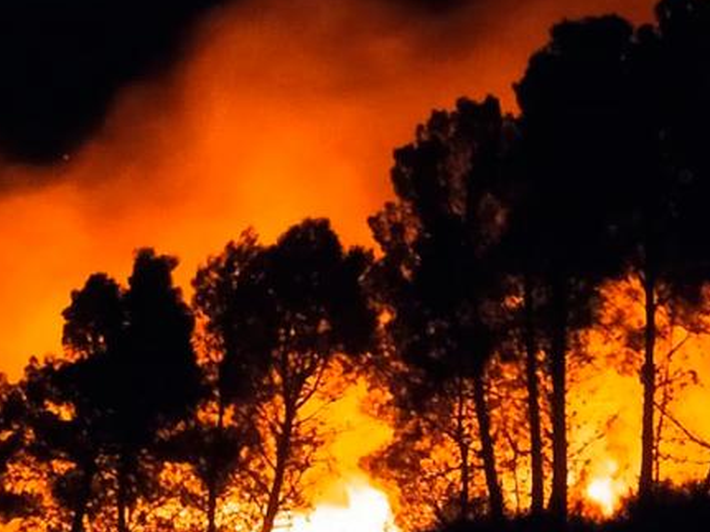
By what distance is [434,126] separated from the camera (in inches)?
938

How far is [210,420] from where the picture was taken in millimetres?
26354

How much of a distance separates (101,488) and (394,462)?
8.44 metres

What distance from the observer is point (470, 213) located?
23.2 metres

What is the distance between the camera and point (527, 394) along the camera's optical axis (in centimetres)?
2201

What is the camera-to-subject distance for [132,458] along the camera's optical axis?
85.0 feet

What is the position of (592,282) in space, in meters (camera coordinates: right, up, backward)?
(5.12, -0.37, -21.04)

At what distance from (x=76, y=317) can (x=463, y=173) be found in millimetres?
11301

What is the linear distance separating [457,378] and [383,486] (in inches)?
135

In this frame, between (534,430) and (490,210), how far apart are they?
526cm

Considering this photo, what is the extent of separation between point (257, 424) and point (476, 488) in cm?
642

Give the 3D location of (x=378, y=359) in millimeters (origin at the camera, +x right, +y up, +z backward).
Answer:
(575, -2321, -23932)

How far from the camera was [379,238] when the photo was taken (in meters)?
23.9

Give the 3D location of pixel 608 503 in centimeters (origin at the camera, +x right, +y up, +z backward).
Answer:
(503, -470, -1905)

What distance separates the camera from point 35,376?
89.8 feet

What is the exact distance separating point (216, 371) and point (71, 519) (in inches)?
220

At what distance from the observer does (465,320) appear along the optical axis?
22.8m

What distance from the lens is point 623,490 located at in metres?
20.7
